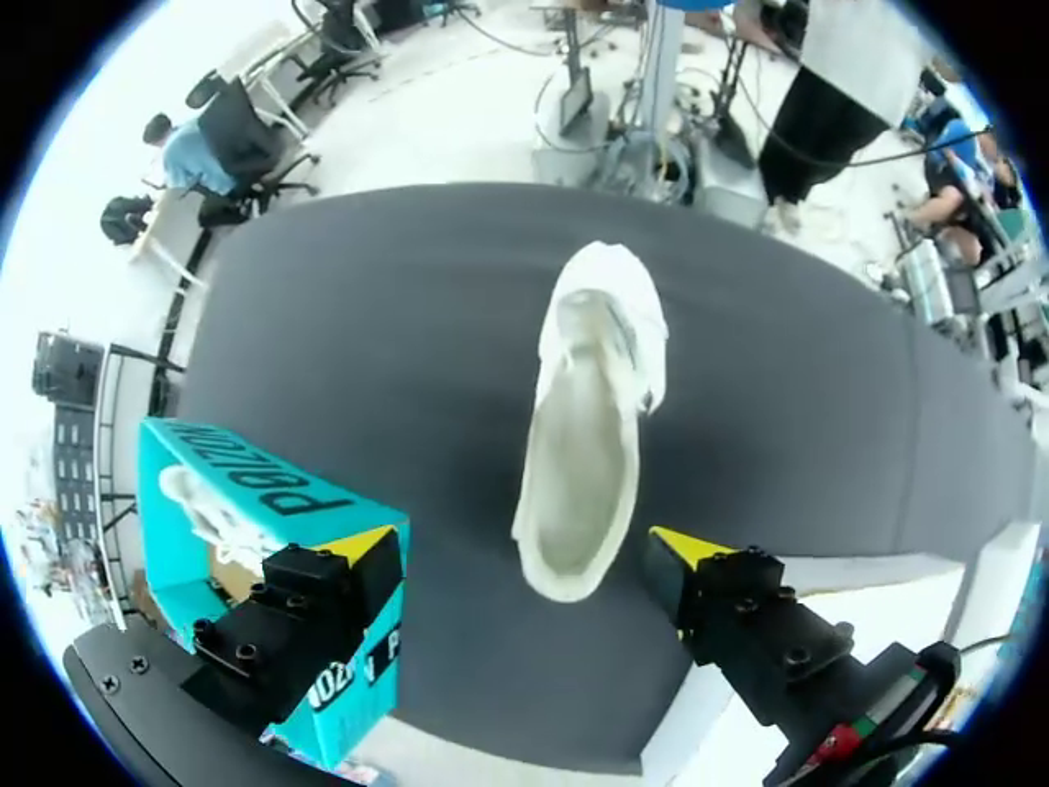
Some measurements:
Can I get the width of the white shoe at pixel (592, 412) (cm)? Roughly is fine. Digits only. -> 7
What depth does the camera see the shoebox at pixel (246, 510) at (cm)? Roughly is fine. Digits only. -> 18
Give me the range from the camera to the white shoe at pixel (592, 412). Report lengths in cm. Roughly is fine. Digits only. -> 21
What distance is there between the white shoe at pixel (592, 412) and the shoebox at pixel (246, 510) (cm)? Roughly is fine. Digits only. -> 26
